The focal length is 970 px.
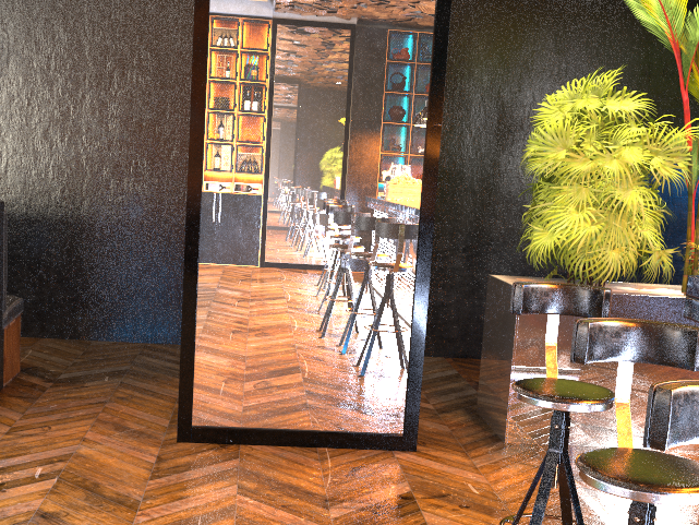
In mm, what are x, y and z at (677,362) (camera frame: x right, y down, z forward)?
(801, 245, 2358)

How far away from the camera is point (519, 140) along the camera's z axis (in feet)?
25.5

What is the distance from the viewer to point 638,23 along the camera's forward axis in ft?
25.4

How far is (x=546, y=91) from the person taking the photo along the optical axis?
7.74 metres

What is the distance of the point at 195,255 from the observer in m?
4.86

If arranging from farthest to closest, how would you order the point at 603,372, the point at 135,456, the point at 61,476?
the point at 603,372
the point at 135,456
the point at 61,476

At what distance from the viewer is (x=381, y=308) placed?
16.4ft

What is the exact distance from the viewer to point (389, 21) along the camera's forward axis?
4.86 m

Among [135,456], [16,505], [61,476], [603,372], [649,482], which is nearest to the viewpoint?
[649,482]

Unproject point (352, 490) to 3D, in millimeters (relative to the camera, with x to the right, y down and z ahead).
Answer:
(15, 1039, 4358)

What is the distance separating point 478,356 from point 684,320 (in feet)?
8.80

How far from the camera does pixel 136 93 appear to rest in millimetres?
7448

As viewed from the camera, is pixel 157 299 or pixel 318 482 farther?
pixel 157 299

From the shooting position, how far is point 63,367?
258 inches

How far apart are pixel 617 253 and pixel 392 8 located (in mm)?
1762

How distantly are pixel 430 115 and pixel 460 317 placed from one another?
10.6 ft

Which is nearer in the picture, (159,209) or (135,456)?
(135,456)

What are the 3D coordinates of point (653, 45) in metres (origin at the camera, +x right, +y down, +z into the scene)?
(2.40, -1.71, 7.79)

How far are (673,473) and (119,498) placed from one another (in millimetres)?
2615

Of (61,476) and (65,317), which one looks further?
(65,317)

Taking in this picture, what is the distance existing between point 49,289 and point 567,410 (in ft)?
18.2

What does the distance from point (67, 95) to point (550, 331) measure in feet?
17.2

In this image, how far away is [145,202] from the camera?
24.7 feet
